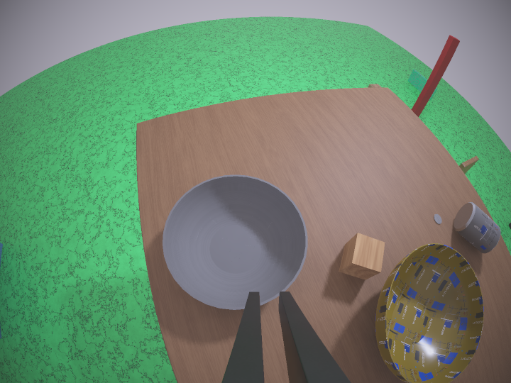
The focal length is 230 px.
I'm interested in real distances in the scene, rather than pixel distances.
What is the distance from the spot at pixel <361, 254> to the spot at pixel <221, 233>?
21.4 cm.
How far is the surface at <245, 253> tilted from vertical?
90°.
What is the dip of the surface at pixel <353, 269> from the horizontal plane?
90°.
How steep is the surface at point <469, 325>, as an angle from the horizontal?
71°.
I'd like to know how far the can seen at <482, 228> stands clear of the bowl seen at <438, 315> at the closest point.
11.6 cm.
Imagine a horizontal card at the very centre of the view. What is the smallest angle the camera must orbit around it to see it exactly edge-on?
57°.
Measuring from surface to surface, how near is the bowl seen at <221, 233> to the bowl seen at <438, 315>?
11.7 cm.
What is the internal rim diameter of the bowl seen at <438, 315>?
21.6 cm.
